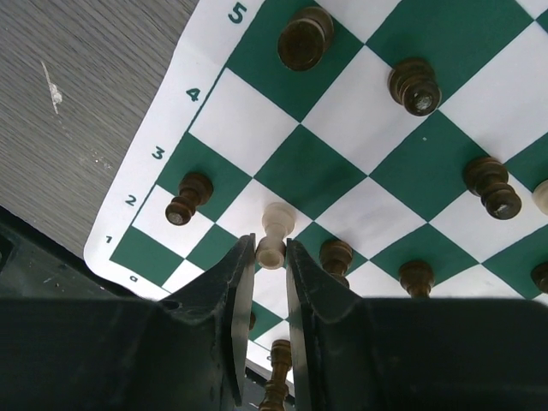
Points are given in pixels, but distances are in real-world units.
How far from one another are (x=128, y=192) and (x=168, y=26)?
0.09 metres

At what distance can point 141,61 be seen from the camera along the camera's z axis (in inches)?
5.40

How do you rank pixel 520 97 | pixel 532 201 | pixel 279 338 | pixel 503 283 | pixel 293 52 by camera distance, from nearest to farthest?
pixel 293 52
pixel 520 97
pixel 532 201
pixel 503 283
pixel 279 338

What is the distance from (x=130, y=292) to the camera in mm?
233

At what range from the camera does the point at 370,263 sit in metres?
0.17

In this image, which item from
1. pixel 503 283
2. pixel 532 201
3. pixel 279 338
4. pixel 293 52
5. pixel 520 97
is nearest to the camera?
pixel 293 52

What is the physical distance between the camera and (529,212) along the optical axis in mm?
142

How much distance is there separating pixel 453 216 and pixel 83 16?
176mm

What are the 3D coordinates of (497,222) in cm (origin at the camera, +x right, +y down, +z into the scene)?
(9.9, 0.8, 14.7)

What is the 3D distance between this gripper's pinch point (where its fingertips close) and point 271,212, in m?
0.02

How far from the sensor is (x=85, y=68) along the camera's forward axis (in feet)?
0.47

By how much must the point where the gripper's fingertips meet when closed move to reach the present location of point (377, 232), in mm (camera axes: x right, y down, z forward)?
(52, -5, 13)

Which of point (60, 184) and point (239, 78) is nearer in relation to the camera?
point (239, 78)

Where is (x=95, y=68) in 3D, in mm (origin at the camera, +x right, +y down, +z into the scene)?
(-77, -59, 143)

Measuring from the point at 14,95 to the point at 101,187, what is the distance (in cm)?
5.7

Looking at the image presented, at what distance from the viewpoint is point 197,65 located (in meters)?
0.13

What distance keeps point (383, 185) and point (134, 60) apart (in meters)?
0.12

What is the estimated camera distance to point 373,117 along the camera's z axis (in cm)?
13.2

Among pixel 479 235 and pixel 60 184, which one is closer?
pixel 479 235

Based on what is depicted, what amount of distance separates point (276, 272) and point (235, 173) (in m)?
0.07

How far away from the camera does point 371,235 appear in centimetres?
16.5

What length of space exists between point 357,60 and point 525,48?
0.178 feet

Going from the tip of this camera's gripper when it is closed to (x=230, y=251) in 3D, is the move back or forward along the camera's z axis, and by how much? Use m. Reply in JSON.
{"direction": "back", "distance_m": 0.026}

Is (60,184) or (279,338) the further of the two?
(279,338)

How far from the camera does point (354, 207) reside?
15.7 centimetres

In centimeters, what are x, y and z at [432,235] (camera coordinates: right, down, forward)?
(7.4, 1.4, 15.7)

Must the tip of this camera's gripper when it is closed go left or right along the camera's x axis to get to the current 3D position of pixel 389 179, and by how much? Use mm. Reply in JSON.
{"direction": "right", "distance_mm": 52}
